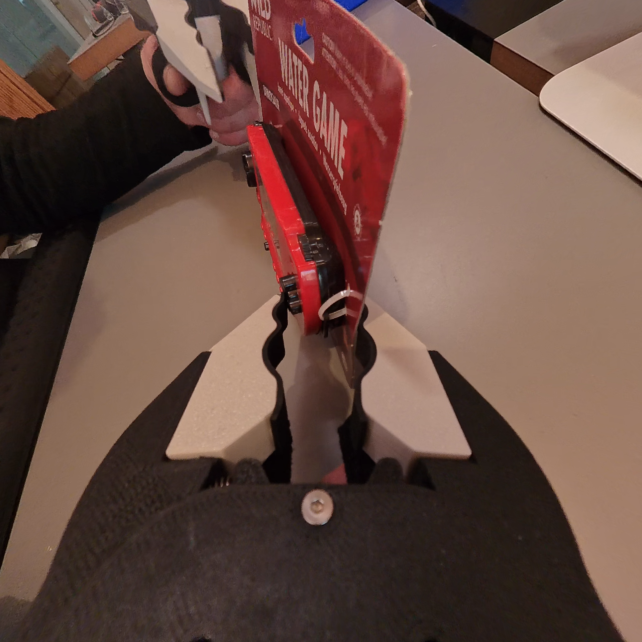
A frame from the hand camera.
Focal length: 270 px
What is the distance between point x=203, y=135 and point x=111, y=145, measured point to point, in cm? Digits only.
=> 10.6
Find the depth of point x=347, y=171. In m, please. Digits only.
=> 0.084
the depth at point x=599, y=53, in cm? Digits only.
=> 19.8
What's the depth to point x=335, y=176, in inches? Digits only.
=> 3.8
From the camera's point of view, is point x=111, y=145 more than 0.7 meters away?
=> nope
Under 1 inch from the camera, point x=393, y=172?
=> nope
